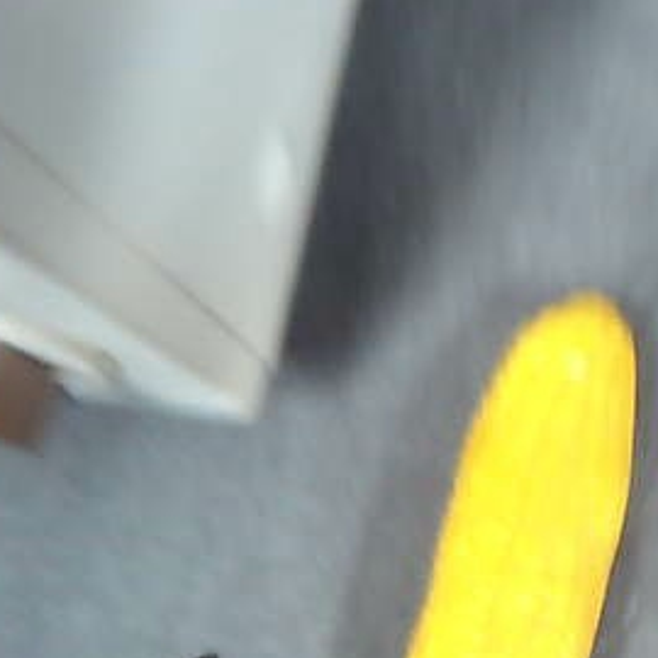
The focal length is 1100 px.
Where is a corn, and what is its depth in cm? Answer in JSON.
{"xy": [508, 586], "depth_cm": 22.6}
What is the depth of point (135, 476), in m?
0.273
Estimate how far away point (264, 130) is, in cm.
21.4
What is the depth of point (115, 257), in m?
0.165
